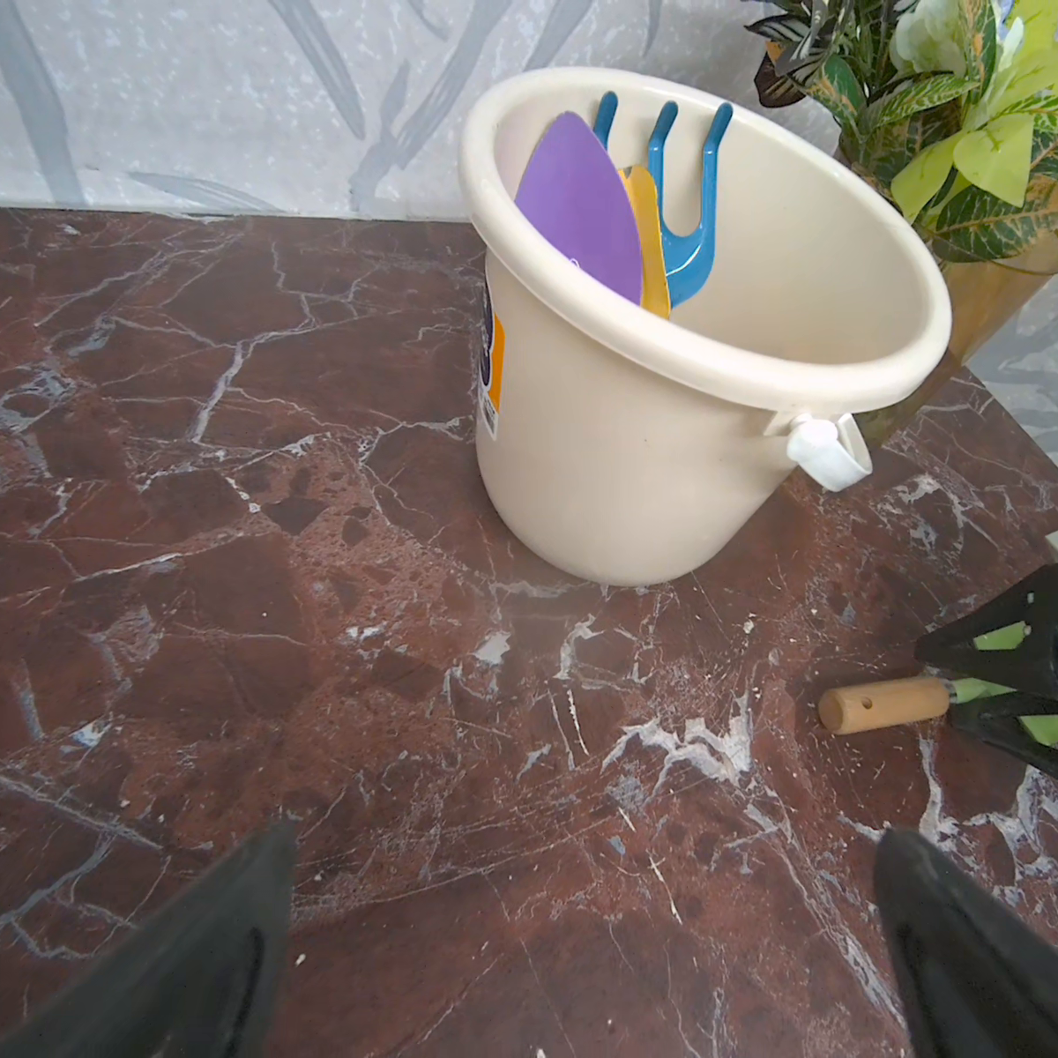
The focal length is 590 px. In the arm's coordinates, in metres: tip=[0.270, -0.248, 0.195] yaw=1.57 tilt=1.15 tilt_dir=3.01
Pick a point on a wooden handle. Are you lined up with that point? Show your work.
Wooden handle: at (885, 703)
Spot straight below the gripper: (452, 954)
Error right in the picture ≈ 0.220 m
Error up in the picture ≈ 0.109 m
Picture right, in the arm's axes = (cos(yaw), sin(yaw)) = (cos(1.57), sin(1.57)) = (0.001, 1.000)
Picture up, in the arm's axes = (-sin(yaw), cos(yaw)) = (-1.000, 0.001)
Move = error right · picture right + error up · picture up = 0.220 · (0.001, 1.000) + 0.109 · (-1.000, 0.001) = (-0.109, 0.220) m
Goal = tip + move = (0.270, -0.248) + (-0.109, 0.220) = (0.161, -0.028) m
Distance to move = √((-0.109)² + 0.220²) = 0.246 m
Lined up (within 0.02 m)? 0.246 ≥ 0.02, so no
